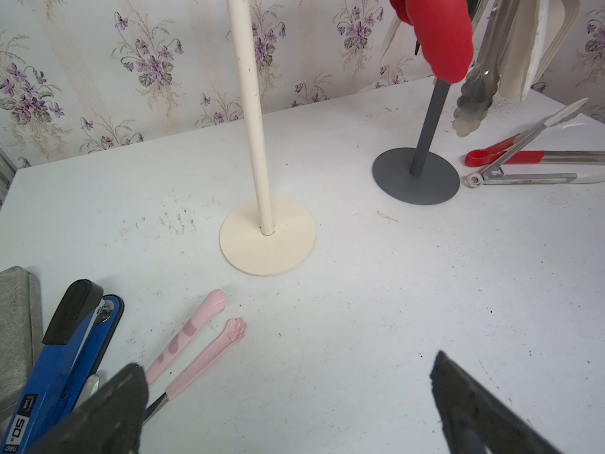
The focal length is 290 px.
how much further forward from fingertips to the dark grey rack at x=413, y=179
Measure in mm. 390
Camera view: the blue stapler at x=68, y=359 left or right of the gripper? left
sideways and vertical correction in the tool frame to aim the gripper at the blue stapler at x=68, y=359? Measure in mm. left: 216; down: 160
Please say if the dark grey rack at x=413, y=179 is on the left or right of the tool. right
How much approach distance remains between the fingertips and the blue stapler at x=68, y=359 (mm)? 130
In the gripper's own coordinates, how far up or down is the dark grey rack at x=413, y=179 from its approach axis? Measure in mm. down: 87
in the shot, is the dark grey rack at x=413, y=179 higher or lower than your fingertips higher
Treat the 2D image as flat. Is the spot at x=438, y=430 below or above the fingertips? below
